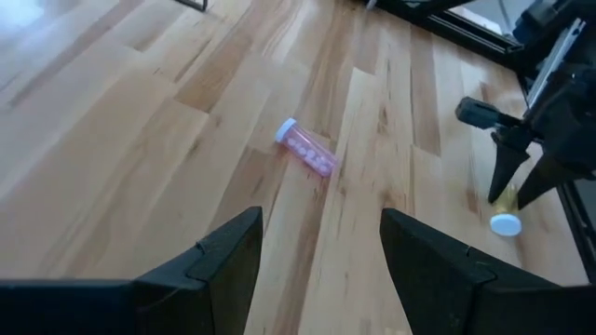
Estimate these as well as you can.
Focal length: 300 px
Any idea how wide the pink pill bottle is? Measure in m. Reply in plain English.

That'd be about 0.025 metres.

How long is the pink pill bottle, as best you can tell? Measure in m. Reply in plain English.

Estimated 0.064 metres.

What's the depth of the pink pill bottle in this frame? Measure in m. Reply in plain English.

Estimated at 0.295 metres.

